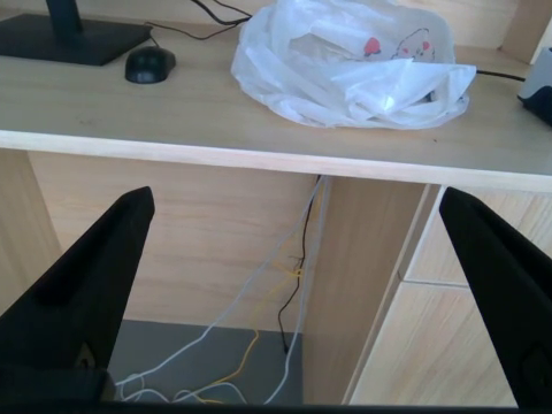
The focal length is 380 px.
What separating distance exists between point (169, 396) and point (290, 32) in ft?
3.401

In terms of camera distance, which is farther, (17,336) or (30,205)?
(30,205)

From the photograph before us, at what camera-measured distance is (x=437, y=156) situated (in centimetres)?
35.8

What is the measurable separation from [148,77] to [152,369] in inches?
38.93

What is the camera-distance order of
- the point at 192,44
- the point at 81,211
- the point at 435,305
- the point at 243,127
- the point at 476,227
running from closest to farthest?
the point at 476,227
the point at 243,127
the point at 435,305
the point at 192,44
the point at 81,211

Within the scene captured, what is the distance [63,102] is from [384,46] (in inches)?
17.32

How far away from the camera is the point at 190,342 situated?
1227 mm

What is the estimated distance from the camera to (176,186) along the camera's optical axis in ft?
3.152

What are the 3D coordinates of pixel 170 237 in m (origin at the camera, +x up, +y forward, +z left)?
(-0.087, 1.066, 0.296)

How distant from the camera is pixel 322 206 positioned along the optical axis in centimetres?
91.9

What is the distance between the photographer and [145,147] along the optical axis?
34.0 cm

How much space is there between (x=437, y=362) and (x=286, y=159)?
0.392 m

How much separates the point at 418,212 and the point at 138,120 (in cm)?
30.2

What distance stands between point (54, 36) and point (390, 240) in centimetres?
57.9

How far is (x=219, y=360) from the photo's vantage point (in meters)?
1.186

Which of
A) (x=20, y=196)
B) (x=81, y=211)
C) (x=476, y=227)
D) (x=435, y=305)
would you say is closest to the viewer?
(x=476, y=227)

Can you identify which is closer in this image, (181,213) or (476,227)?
(476,227)

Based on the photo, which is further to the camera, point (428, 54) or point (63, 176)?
point (63, 176)

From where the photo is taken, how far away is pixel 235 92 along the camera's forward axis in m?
0.460

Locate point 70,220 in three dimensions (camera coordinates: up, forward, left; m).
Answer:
(-0.038, 1.054, 0.575)

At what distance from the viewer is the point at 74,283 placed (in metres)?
0.086

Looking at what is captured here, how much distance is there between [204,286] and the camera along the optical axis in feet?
3.868

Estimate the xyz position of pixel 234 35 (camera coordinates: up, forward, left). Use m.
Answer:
(0.310, 0.687, 0.075)
